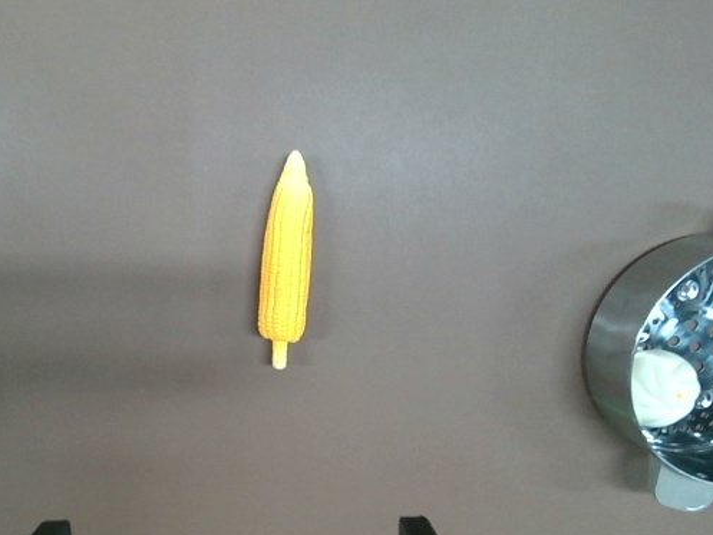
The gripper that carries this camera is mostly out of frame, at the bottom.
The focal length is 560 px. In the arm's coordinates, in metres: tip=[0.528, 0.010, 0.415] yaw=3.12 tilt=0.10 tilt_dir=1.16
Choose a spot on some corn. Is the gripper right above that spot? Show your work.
Corn: pixel (289, 231)
Where the gripper would land: (273, 306)
Gap right in the picture ≈ 0.016 m
Gap up in the picture ≈ 0.069 m
Picture right, in the arm's axes = (cos(yaw), sin(yaw)) = (cos(3.12), sin(3.12)) = (-1.000, 0.022)
Picture up, in the arm's axes = (-sin(yaw), cos(yaw)) = (-0.022, -1.000)
Move = gap right × picture right + gap up × picture up = 0.016 × (-1.000, 0.022) + 0.069 × (-0.022, -1.000) = (-0.018, -0.069) m
Target = tip + move = (0.528, 0.010) + (-0.018, -0.069) = (0.510, -0.059) m
Length of the move = √((-0.018)² + (-0.069)²) = 0.071 m
Lined up (within 0.02 m)? 0.071 ≥ 0.02, so no
